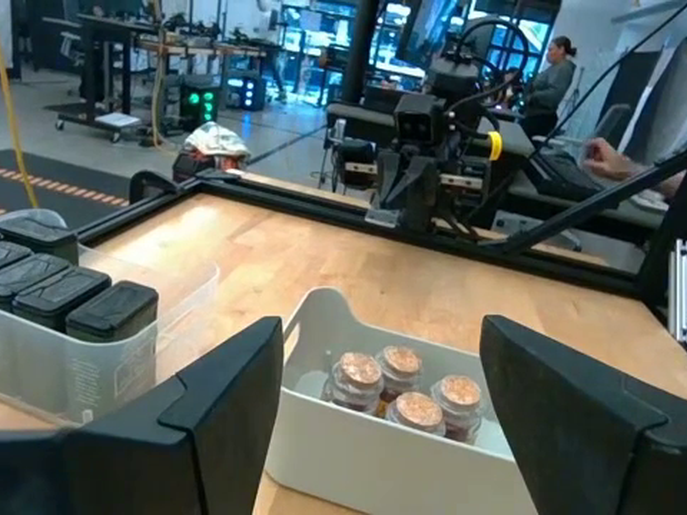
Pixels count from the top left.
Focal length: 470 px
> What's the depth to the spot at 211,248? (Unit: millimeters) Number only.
590
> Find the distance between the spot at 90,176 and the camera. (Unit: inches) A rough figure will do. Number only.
124
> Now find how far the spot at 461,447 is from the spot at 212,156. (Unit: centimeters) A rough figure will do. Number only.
269
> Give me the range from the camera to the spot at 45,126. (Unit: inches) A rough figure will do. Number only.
161
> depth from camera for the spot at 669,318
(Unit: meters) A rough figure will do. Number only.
0.63
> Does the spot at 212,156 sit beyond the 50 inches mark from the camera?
Yep
